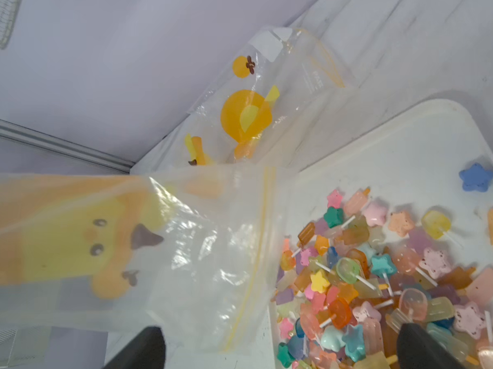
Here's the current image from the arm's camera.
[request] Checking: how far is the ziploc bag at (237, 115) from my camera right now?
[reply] roughly 0.425 m
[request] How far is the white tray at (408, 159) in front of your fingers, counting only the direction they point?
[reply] roughly 0.198 m
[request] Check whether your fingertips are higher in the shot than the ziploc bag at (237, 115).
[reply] no
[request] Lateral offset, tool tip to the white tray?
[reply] right 0.132 m
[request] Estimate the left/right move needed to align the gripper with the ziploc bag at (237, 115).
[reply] left 0.064 m
